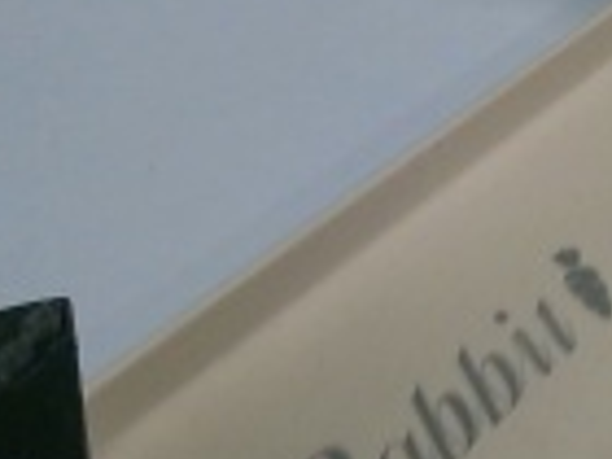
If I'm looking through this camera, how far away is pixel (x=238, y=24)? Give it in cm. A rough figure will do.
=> 28
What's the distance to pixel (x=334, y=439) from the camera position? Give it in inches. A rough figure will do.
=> 7
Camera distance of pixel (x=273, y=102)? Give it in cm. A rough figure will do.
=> 26
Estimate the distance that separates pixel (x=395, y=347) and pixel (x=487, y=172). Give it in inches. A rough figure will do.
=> 2
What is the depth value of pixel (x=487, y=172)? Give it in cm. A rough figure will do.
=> 23
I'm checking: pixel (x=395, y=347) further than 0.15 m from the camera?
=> yes
